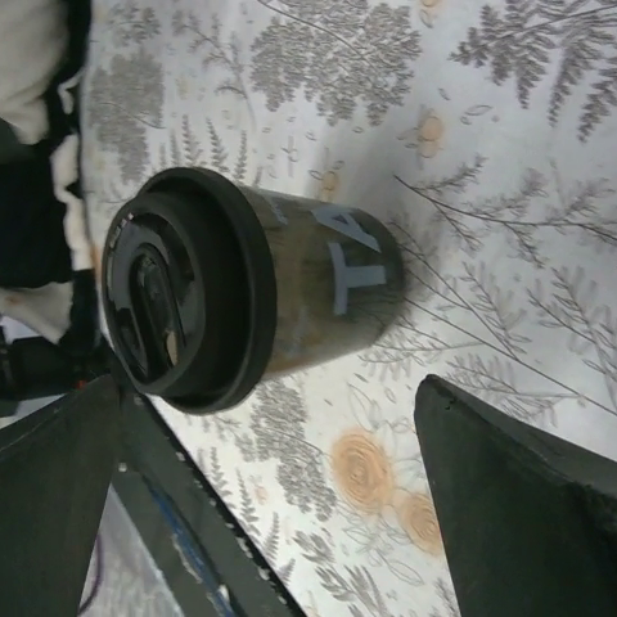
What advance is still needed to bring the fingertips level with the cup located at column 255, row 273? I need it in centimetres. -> 3.7 centimetres.
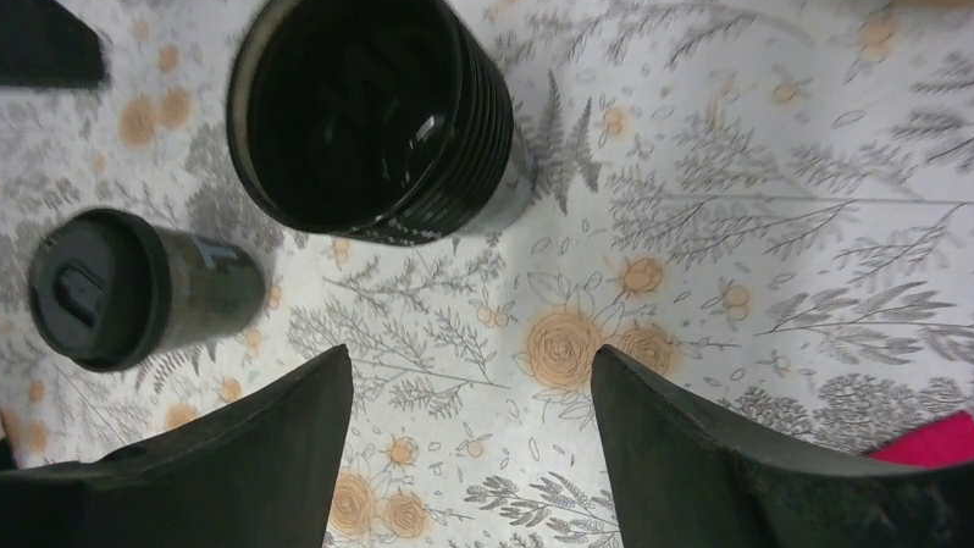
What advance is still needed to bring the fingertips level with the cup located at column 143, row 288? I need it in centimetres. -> 8.9 centimetres.
